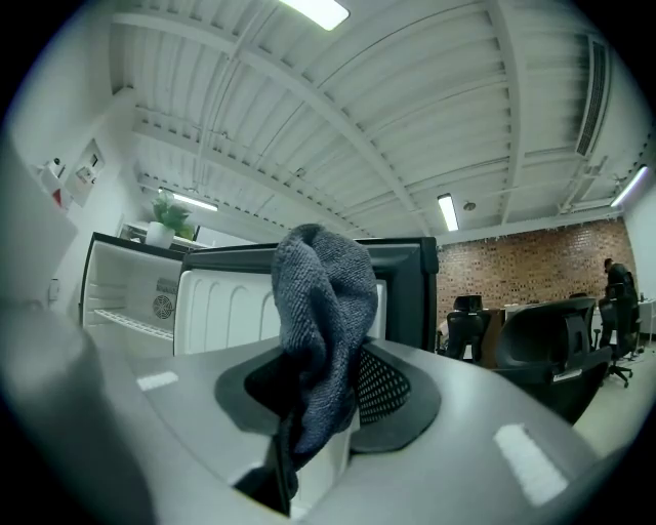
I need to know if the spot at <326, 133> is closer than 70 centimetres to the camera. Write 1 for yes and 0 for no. 0
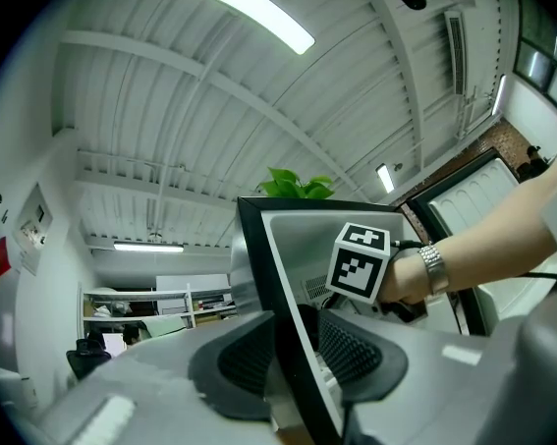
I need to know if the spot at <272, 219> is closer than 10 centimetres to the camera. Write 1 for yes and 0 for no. 0
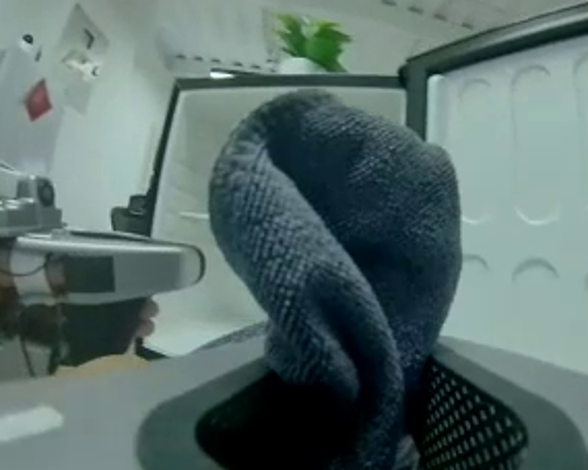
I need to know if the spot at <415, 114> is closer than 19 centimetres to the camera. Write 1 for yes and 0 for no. 0
